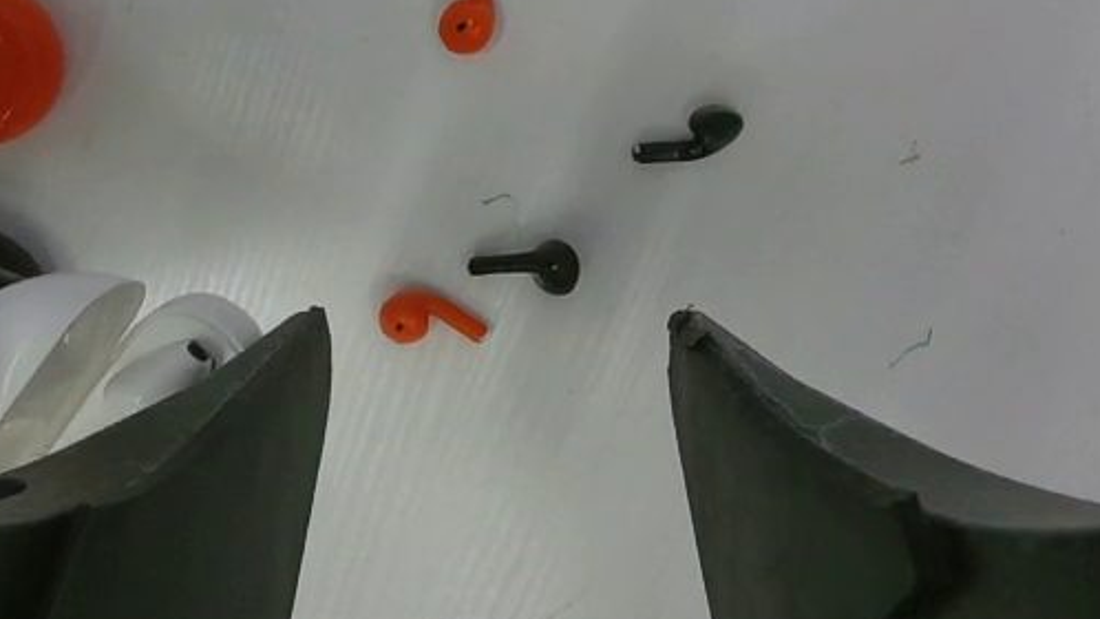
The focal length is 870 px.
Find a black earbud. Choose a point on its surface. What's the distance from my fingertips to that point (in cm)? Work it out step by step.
Where the fingertips would meet: pixel (499, 328), depth ≈ 14.9 cm
Black earbud: pixel (714, 127), depth ≈ 24.7 cm
Forward = object depth - fingertip depth = 24.7 - 14.9 = 9.8 cm
Right of the fingertips ≈ 6.0 cm
Down from the fingertips ≈ -4.6 cm
Distance = √(forward² + right² + down²) = √(9.8² + 6.0² + (-4.6)²) = 12.4 cm
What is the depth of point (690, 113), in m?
0.26
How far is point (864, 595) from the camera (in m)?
0.07
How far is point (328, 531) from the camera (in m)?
0.27
